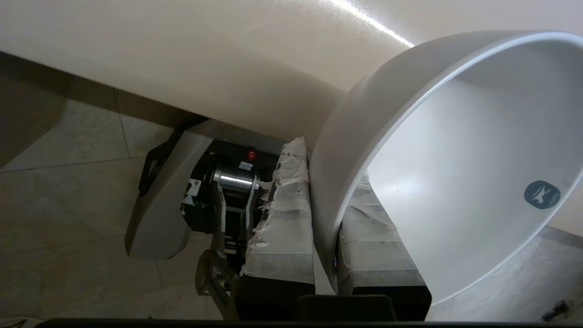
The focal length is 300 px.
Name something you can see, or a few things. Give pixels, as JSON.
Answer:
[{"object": "dish", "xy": [455, 181]}]

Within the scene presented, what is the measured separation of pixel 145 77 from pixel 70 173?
3.610 feet

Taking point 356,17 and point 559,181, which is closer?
point 559,181

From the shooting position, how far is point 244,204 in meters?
1.03

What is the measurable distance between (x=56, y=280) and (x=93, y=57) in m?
1.45

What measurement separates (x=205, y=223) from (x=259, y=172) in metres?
0.32

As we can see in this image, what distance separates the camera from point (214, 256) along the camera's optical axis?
0.79m

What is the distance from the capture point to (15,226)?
1.06 m

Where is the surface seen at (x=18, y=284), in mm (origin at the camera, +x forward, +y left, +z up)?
(1170, 1085, -466)

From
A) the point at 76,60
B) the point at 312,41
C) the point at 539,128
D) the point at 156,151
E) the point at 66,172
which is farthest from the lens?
the point at 66,172

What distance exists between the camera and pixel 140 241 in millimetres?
951

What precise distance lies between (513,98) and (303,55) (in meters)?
0.14

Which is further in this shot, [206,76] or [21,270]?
[21,270]

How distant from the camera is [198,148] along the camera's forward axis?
0.90 meters

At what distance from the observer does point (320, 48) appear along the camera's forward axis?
21.5 centimetres

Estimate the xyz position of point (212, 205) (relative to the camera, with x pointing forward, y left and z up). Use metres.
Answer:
(1.027, 0.274, -0.131)

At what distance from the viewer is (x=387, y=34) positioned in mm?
227

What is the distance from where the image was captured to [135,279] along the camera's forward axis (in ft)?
4.34
